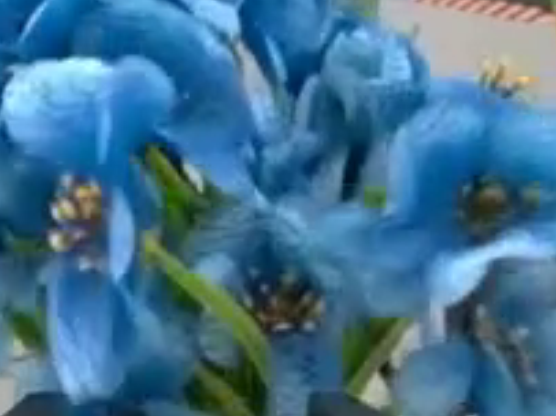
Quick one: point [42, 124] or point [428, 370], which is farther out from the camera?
Point [428, 370], I'd say.
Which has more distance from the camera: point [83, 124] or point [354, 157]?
Point [354, 157] is more distant.
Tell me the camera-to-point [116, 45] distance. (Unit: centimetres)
13 cm, roughly.
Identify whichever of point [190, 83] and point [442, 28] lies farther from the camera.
Point [442, 28] is the farther one.
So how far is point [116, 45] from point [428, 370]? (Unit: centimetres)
My estimate is 7 cm.
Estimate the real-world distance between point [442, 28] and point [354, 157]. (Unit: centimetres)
My estimate is 299 cm.
